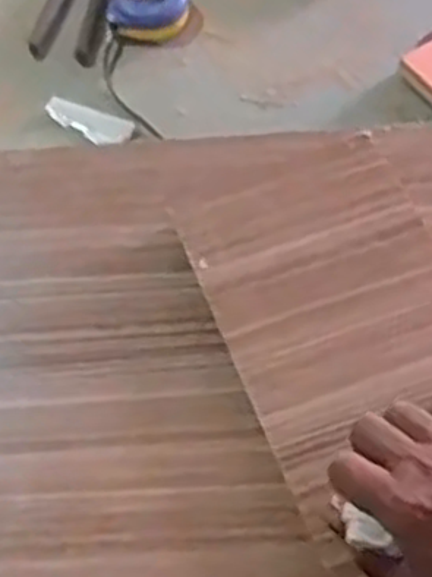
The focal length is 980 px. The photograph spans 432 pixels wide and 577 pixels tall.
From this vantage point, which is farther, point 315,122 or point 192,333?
point 315,122

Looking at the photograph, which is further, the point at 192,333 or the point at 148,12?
the point at 148,12

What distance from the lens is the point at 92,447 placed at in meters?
0.637

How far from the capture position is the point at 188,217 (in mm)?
703

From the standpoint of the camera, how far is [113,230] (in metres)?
0.726

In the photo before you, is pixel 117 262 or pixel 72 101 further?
pixel 72 101

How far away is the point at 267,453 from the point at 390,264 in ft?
0.527

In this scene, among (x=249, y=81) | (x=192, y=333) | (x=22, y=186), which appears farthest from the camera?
(x=249, y=81)

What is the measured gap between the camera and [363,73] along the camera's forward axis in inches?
32.44

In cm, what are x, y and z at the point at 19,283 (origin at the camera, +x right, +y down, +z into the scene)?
(-14.4, -0.4, 70.9)

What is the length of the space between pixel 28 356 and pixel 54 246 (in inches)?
3.65

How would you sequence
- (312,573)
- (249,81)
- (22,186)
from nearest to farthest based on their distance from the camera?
(312,573) → (22,186) → (249,81)

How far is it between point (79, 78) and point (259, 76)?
153 mm

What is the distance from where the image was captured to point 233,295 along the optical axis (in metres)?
0.672

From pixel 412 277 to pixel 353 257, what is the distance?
42 mm

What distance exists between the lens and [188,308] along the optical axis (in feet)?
2.237

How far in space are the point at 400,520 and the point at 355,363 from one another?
14.0cm

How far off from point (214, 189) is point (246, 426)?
0.596ft

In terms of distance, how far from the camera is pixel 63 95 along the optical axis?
81.7 cm

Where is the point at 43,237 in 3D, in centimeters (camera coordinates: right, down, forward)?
(-13.0, -3.8, 72.7)

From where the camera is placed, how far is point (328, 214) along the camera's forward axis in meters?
0.702

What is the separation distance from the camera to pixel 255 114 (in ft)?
2.634

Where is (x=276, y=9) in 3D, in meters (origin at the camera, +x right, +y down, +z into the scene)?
(0.053, -0.246, 0.870)
